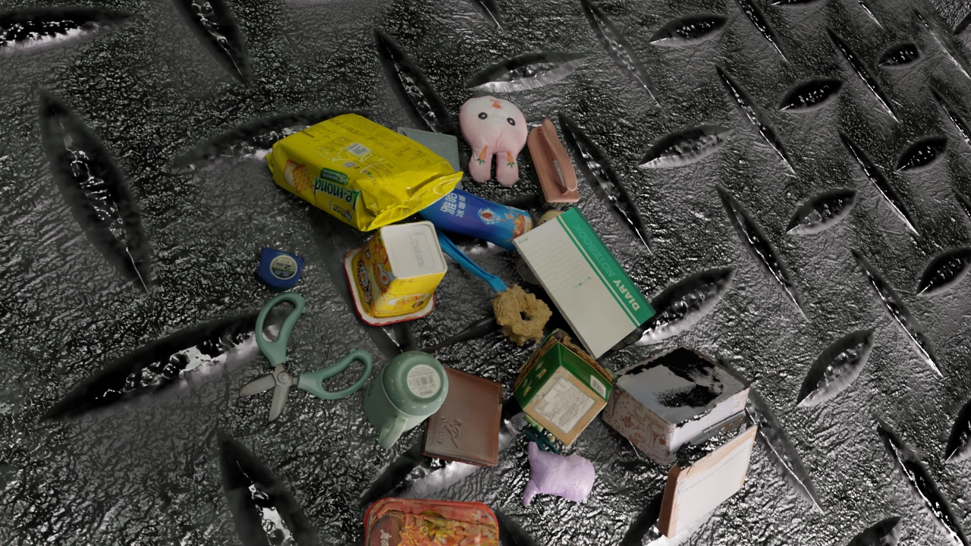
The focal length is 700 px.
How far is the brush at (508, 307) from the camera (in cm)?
100.7
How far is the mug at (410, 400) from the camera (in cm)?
85.6
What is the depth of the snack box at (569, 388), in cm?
92.7
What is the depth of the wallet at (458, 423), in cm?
92.3
